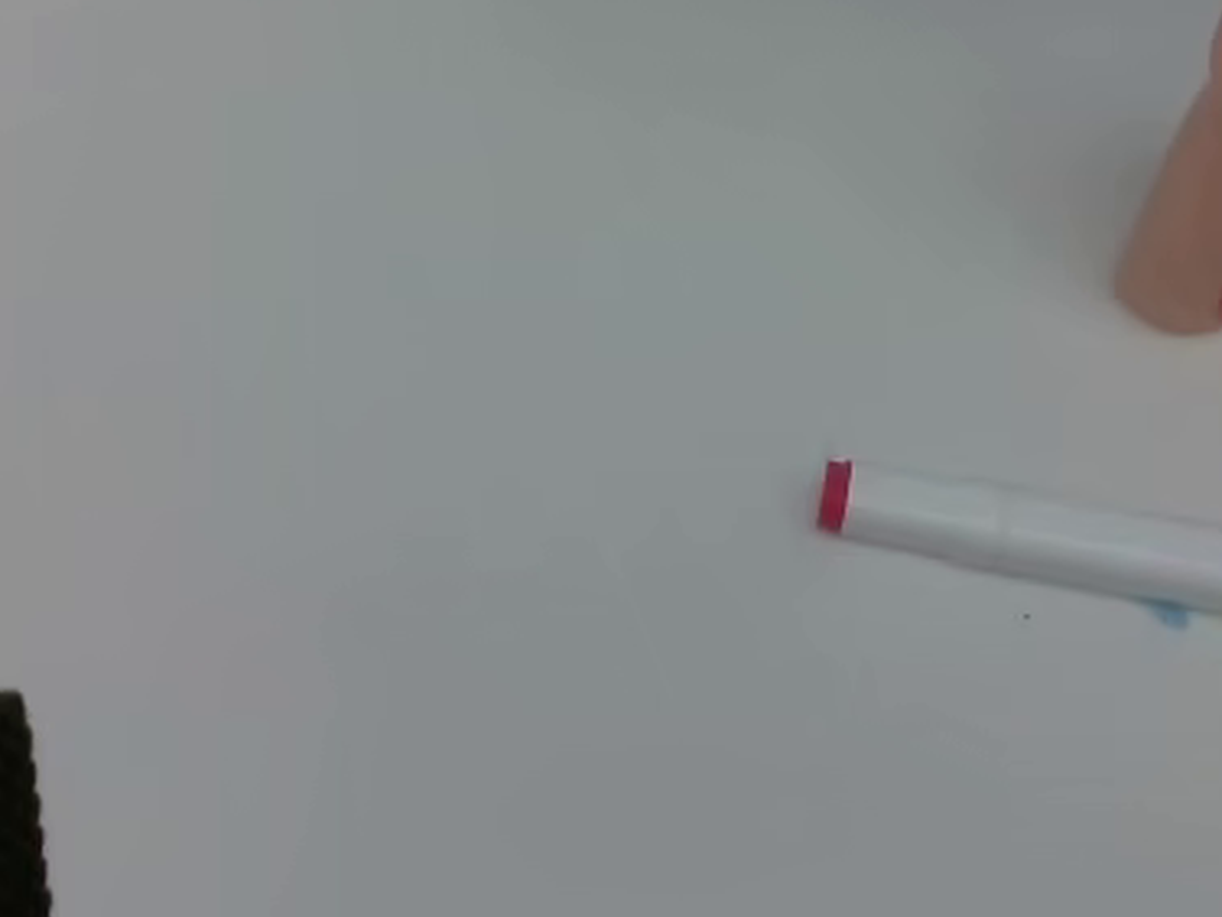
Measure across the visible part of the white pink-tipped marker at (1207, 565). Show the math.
Real span ≈ 1.8 cm
Edge pixels: (1199, 613), (1215, 527)
Span in pixels = √((1215 - 1199)² + (613 - 527)²) = 87 px
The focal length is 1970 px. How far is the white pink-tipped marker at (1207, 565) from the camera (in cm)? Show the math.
Depth = focal length × real span / span in pixels = 1970 × 1.8 / 87 = 40.8 cm
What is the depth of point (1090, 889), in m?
0.38
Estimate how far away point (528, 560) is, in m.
0.41
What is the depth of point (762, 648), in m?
0.40
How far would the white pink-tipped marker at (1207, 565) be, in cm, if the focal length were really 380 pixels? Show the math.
Depth = focal length × real span / span in pixels = 380 × 1.8 / 87 = 7.9 cm
